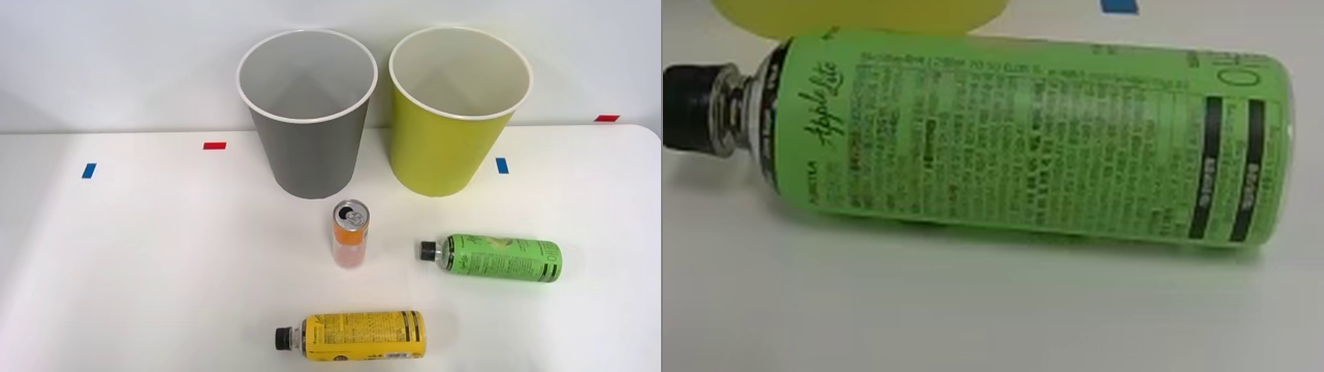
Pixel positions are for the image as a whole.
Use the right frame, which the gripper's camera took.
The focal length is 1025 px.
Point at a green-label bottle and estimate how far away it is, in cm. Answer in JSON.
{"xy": [1005, 134], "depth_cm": 31.3}
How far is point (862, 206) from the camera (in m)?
0.335
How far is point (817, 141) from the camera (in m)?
0.320
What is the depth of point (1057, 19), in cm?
51.3
